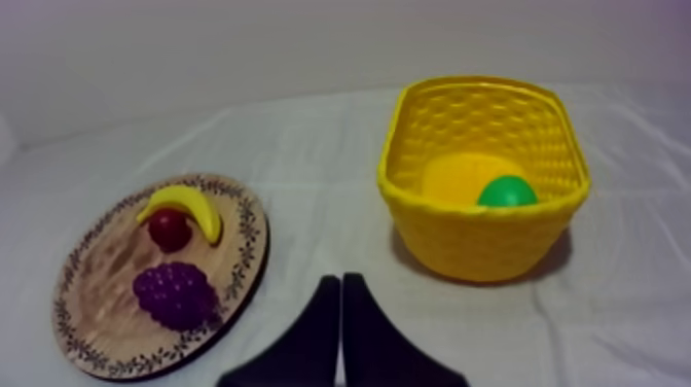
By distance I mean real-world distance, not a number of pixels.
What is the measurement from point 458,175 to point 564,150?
0.13 meters

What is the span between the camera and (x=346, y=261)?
0.39 m

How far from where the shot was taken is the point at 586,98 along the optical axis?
0.55 m

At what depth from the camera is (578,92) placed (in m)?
0.56

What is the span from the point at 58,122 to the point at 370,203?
76.0 centimetres

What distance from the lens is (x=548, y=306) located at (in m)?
0.32

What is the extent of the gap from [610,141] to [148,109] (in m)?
0.79

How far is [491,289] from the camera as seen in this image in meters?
0.34

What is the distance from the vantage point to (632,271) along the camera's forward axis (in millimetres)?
323

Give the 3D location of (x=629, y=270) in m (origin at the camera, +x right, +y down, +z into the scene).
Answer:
(0.271, 0.075, 0.325)

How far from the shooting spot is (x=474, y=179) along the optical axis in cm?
44.3

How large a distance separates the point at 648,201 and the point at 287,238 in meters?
0.42

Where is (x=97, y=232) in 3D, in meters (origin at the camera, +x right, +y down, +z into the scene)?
(-0.364, 0.052, 0.473)

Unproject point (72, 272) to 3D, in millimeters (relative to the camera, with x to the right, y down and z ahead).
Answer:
(-374, 101, 421)

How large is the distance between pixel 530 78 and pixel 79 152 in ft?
2.80

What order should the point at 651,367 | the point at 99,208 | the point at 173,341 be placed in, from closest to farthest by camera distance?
the point at 651,367 < the point at 173,341 < the point at 99,208

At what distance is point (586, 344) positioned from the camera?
28.2 cm

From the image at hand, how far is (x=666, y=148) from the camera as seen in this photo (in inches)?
17.33

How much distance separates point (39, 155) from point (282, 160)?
0.65 meters

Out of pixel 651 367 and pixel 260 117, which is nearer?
pixel 651 367

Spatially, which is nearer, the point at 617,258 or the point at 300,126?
the point at 617,258

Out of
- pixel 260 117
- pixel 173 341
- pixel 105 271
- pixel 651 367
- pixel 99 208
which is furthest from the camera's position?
pixel 260 117

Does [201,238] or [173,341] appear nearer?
[173,341]
